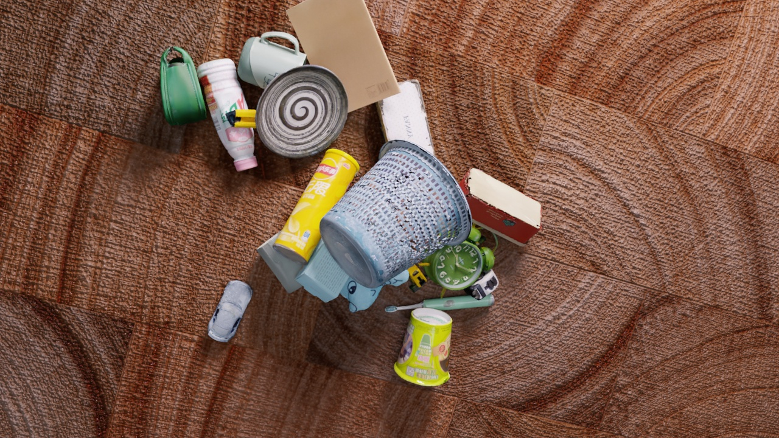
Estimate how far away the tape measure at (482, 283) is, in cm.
111.7
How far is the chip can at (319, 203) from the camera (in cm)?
101.5
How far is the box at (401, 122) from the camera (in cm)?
106.4
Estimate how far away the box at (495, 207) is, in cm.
107.9
